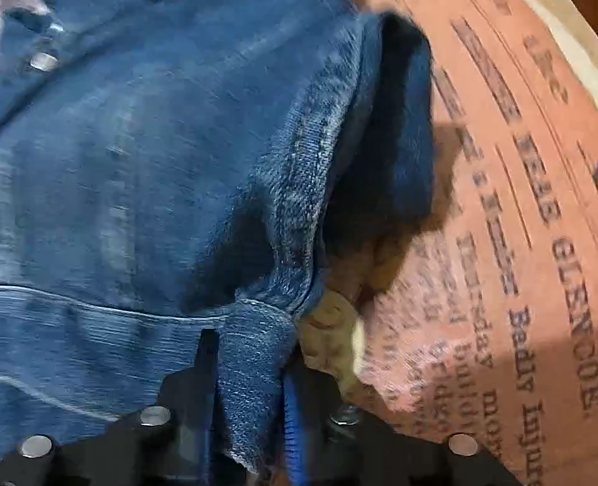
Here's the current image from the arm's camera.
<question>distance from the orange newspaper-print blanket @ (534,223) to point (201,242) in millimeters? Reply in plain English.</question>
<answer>The orange newspaper-print blanket @ (534,223) and point (201,242) sit about 119 millimeters from each other.</answer>
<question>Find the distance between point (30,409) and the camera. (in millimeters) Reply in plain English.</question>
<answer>Seen from the camera, point (30,409) lies at a depth of 122 millimeters.</answer>
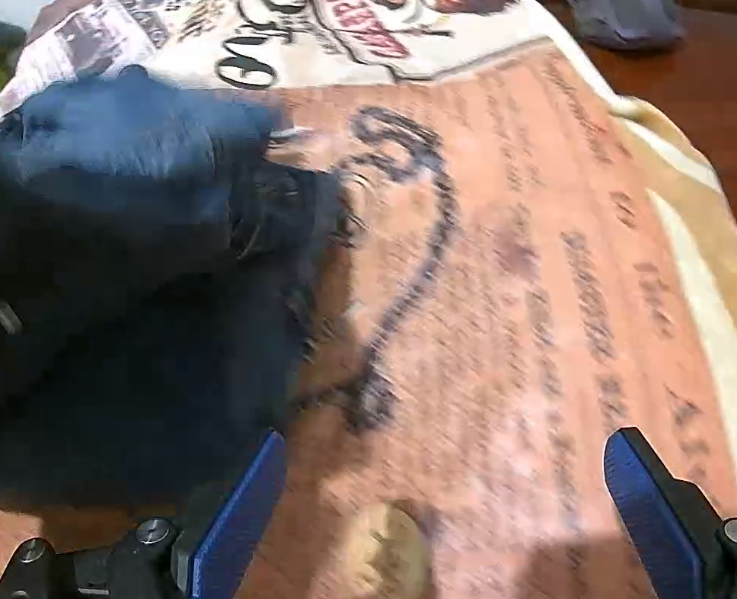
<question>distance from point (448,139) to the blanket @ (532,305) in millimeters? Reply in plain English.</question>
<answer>Point (448,139) and the blanket @ (532,305) sit about 129 millimeters from each other.</answer>
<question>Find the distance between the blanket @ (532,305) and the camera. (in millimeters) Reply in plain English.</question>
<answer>Seen from the camera, the blanket @ (532,305) lies at a depth of 197 millimeters.</answer>
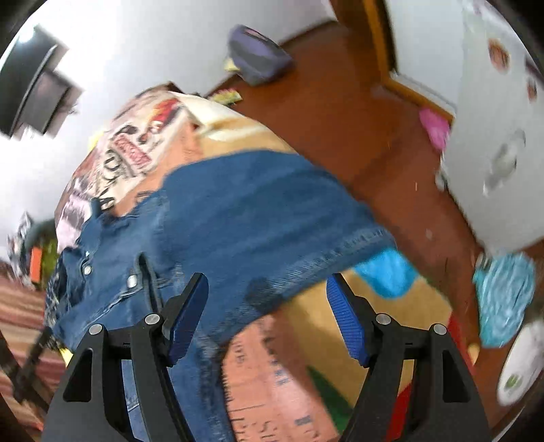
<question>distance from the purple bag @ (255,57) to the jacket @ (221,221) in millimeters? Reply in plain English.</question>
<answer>The purple bag @ (255,57) and the jacket @ (221,221) sit about 1304 millimeters from each other.</answer>
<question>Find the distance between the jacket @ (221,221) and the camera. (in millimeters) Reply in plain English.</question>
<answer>Seen from the camera, the jacket @ (221,221) lies at a depth of 187 millimeters.</answer>
